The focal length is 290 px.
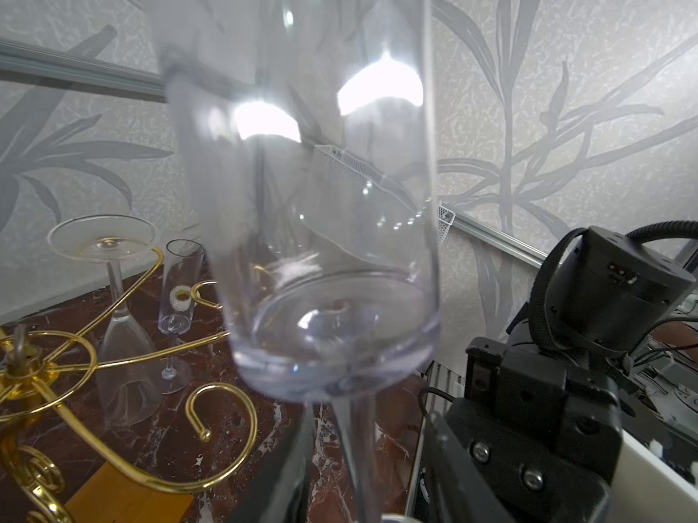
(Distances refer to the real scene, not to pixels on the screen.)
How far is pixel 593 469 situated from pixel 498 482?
3.7cm

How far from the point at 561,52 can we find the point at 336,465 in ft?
2.59

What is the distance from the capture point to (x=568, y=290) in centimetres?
17.1

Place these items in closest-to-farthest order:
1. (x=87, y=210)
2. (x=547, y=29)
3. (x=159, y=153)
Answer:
(x=547, y=29) < (x=87, y=210) < (x=159, y=153)

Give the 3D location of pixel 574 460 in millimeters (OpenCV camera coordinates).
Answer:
(92, 76, 114)

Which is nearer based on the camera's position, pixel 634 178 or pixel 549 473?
pixel 549 473

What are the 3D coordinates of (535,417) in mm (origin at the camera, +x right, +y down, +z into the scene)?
(84, 66, 127)

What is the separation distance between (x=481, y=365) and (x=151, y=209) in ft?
2.61

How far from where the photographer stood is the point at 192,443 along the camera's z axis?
0.46 meters

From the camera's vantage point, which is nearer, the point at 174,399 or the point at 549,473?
the point at 549,473

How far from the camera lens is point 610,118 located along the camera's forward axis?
50.4 cm

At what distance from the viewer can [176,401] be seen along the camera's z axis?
0.51m

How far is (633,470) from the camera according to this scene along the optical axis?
10.9 cm

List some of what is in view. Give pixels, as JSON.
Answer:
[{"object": "stem", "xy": [359, 452]}]

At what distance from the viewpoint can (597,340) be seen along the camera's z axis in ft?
0.53

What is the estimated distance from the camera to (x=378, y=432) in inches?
22.52

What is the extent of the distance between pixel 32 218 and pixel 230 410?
1.483 feet

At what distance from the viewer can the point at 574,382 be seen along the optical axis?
0.12 metres
